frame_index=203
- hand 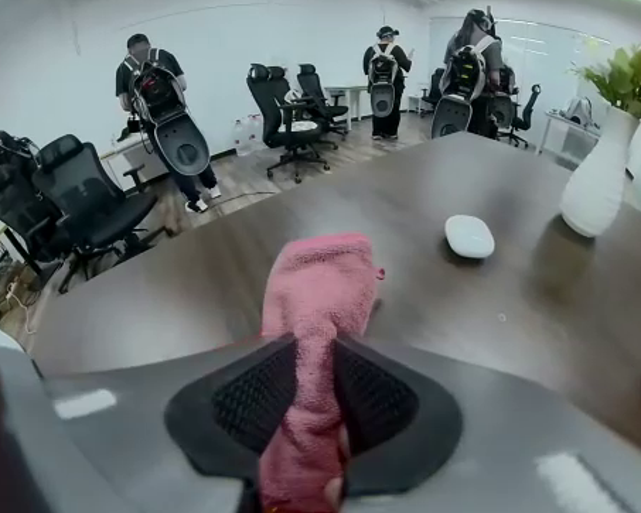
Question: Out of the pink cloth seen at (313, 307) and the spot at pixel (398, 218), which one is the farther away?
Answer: The spot at pixel (398, 218) lies farther out.

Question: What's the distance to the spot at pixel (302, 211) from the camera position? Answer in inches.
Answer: The spot at pixel (302, 211) sits about 12.4 inches away.

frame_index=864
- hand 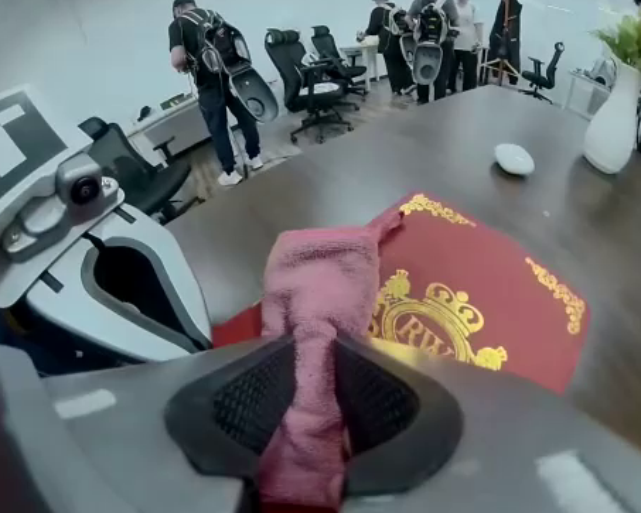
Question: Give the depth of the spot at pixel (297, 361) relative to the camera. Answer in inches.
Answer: The spot at pixel (297, 361) sits about 4.4 inches away.

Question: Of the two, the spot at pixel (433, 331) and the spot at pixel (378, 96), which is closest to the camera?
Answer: The spot at pixel (433, 331) is nearer the lens.

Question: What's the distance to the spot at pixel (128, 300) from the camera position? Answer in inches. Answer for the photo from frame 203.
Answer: Looks like 8.4 inches.

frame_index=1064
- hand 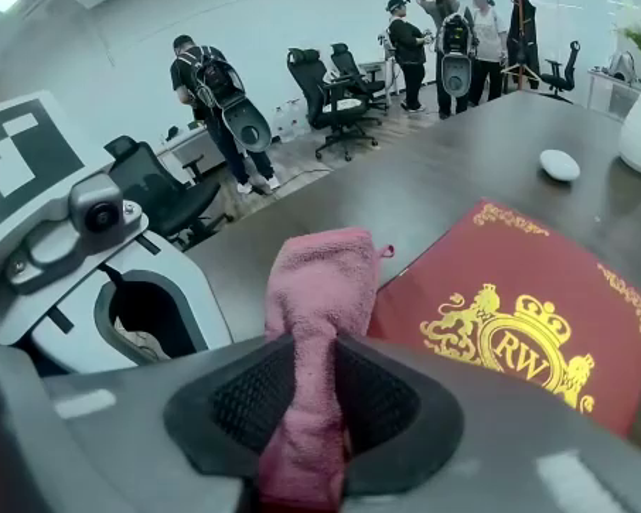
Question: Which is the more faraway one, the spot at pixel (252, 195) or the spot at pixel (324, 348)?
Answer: The spot at pixel (252, 195).

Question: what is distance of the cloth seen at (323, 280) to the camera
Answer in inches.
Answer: The cloth seen at (323, 280) sits about 4.9 inches away.

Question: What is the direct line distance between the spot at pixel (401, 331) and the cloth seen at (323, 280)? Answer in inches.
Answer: I get 2.1 inches.

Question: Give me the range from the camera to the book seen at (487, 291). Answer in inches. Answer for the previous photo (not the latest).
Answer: I'd say 4.6 inches.

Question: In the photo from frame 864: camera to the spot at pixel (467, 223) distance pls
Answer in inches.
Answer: It's about 5.7 inches away.

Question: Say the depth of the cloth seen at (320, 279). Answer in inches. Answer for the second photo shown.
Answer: Looks like 4.9 inches.

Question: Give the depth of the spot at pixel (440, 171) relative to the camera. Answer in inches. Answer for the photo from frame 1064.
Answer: Estimated at 10.8 inches.

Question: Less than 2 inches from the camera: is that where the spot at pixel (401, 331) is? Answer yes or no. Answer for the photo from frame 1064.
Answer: No

